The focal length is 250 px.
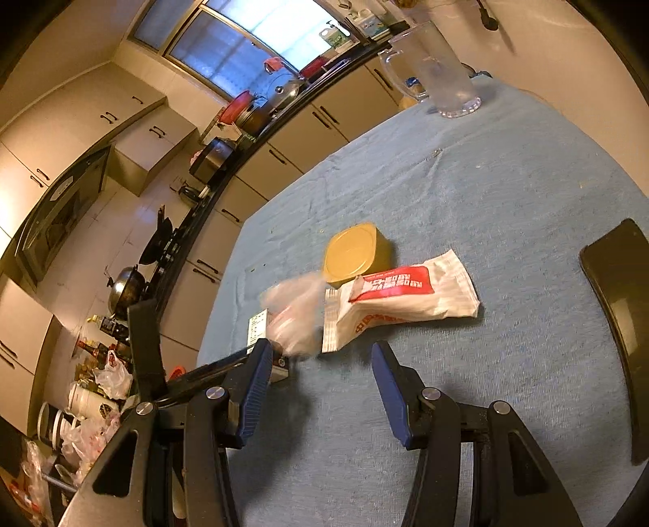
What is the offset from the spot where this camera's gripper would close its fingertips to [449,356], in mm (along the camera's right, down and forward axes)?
(92, 19, 28)

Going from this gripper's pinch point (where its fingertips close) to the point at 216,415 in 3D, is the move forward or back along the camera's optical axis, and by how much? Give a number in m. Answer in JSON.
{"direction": "back", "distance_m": 0.063}

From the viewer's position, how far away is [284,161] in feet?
4.699

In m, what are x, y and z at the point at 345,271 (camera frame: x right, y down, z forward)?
(0.024, -0.008, 0.239)

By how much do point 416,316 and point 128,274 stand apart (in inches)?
53.02

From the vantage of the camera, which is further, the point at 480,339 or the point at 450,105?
the point at 450,105

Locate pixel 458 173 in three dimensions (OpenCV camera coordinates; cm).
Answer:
(15.6, -12.1, 23.2)

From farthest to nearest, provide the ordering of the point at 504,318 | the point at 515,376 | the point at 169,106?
the point at 169,106, the point at 504,318, the point at 515,376

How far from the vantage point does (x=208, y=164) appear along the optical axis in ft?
4.683

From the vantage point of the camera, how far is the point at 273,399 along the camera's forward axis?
0.836ft

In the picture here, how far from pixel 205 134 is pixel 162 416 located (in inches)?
92.63

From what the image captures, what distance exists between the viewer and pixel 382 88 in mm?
984

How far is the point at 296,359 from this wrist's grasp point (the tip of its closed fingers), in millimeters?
147

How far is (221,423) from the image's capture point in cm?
6.5

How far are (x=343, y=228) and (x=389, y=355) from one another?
9.84 inches

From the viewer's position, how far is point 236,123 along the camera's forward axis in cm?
145.6

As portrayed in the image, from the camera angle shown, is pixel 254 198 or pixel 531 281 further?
pixel 254 198

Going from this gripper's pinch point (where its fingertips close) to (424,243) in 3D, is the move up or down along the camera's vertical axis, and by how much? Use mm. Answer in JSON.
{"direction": "up", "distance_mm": 72}

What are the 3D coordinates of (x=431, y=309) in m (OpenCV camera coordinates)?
(0.076, 0.020, 0.159)

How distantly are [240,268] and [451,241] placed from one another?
42.7 centimetres

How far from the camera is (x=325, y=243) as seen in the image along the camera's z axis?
0.342 m

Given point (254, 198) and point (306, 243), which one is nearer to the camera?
point (306, 243)

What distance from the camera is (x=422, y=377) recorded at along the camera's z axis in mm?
163

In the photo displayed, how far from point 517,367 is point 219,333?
45.2 cm

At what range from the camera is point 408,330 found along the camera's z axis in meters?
0.193

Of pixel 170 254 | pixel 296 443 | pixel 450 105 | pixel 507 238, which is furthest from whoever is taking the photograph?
pixel 170 254

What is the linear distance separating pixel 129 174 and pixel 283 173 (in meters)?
1.124
